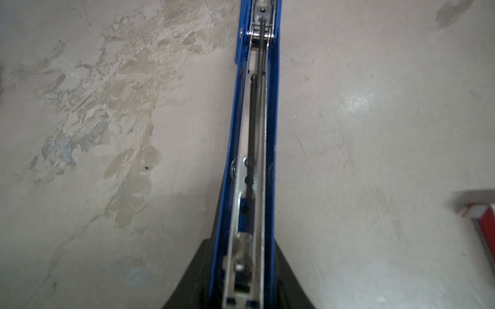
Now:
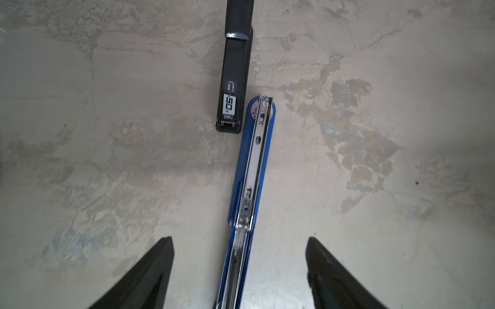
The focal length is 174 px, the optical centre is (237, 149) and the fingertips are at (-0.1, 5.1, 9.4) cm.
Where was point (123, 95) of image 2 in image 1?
out of view
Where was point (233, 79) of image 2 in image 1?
out of view
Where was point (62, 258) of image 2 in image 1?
[50, 167]
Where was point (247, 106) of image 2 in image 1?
out of view
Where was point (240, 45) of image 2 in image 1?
out of view
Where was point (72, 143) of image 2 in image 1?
[65, 53]
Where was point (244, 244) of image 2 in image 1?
[265, 61]
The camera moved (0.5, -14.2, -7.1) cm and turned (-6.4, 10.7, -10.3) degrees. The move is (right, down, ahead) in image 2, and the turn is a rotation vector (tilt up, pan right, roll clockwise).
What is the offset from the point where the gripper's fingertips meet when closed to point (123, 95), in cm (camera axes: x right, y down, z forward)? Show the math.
Match in image 1: out of view, so can't triangulate
Depth ≈ 22.1 cm
Right of the camera ≈ -14.5 cm
Down from the camera ≈ -6.4 cm
From the fingertips = (right, down, depth) - fingertips = (-14.5, -6.4, 22.1) - (-0.1, 5.1, 9.4) = (-14.4, -11.5, 12.7) cm
Between the fingers? no
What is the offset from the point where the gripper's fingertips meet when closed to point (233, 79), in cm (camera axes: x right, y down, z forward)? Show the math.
Match in image 1: out of view, so can't triangulate
Depth ≈ 18.5 cm
Right of the camera ≈ -0.4 cm
Down from the camera ≈ -6.9 cm
From the fingertips = (right, down, depth) - fingertips = (-0.4, -6.9, 18.5) - (-0.1, 5.1, 9.4) = (-0.3, -12.0, 9.1) cm
Between the fingers? no
